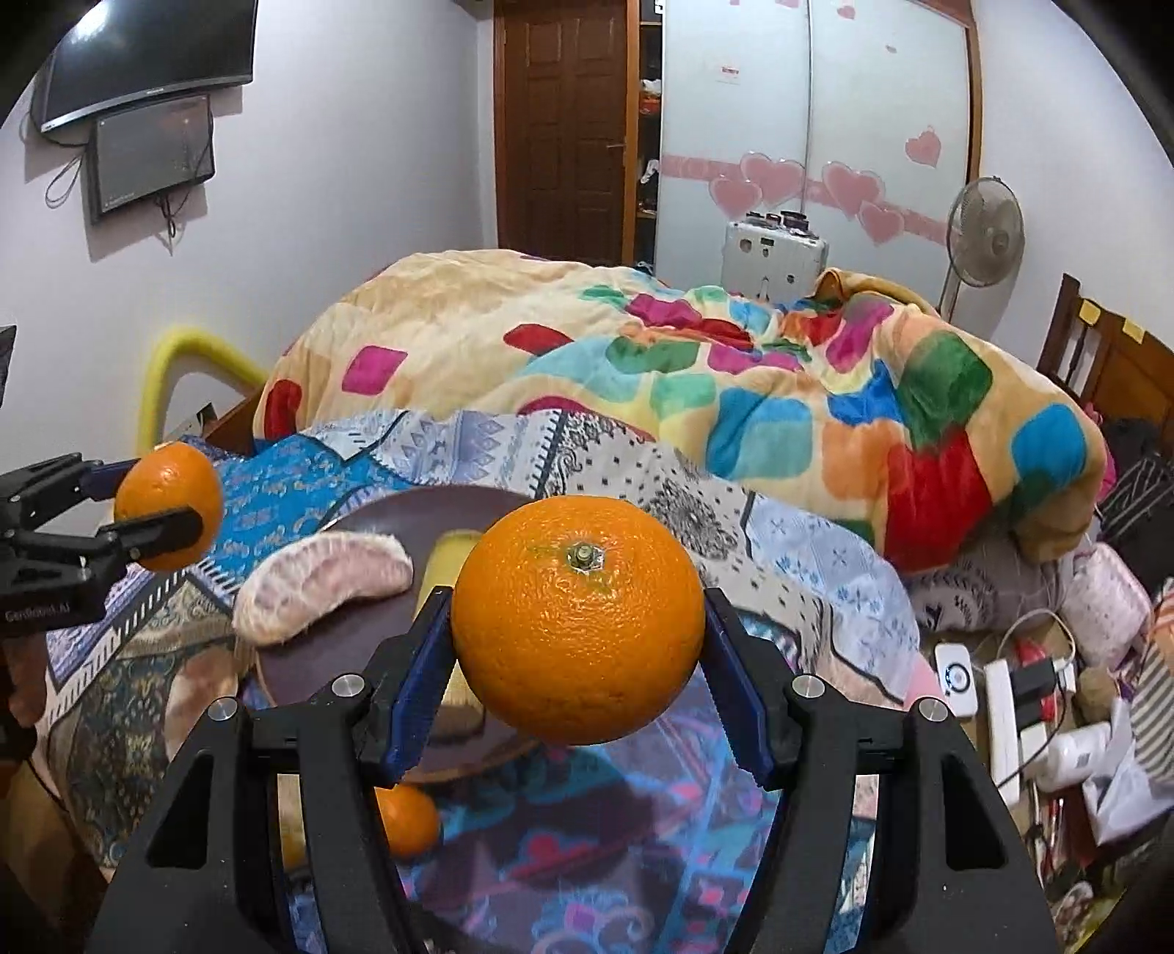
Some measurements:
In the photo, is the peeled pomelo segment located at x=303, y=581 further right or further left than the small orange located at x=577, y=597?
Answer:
left
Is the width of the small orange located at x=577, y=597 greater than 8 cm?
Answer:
nope
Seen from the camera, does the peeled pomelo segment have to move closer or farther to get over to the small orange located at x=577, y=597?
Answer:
closer
